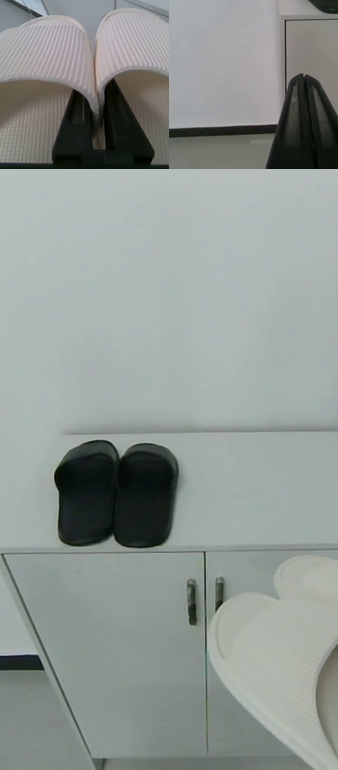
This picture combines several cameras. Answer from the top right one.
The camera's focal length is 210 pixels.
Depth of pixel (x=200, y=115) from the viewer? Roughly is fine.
approx. 110 centimeters
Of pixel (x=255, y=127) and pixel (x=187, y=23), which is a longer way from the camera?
pixel (x=255, y=127)
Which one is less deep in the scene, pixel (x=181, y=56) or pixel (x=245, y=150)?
pixel (x=181, y=56)
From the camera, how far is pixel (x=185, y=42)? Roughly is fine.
approx. 83 centimeters
